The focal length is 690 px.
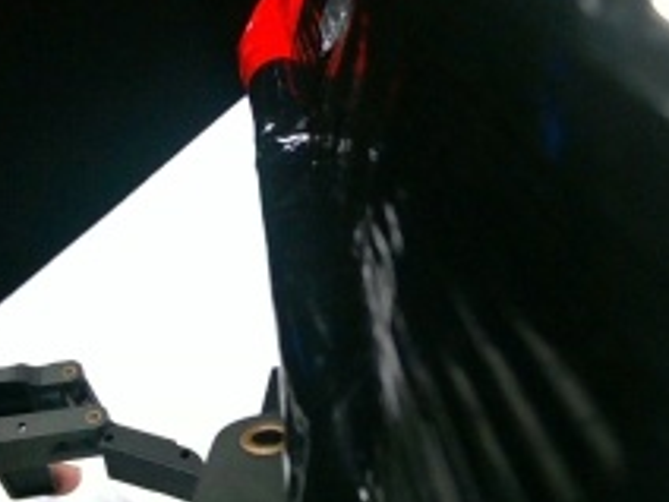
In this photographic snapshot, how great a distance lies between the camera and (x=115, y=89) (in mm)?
1090

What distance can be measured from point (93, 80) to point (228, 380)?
847 mm

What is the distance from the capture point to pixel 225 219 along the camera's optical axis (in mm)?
462

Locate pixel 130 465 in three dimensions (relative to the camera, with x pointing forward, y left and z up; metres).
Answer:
(0.236, 0.070, -0.074)

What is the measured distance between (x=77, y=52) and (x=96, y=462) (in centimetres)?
84.4

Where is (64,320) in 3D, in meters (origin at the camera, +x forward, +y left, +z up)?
(0.454, 0.176, -0.046)

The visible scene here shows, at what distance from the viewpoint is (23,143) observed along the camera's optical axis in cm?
103.4

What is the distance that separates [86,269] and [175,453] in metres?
0.286

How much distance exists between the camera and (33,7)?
99.6cm

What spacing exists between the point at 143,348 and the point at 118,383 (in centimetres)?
2.5

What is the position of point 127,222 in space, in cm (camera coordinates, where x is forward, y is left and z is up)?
(51.3, 15.1, 2.0)

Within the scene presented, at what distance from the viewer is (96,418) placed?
0.789ft

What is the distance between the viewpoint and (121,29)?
3.517 feet

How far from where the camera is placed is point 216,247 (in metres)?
0.441

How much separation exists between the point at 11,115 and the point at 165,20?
0.275m

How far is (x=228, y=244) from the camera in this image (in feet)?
1.436

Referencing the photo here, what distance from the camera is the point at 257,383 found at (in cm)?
33.9
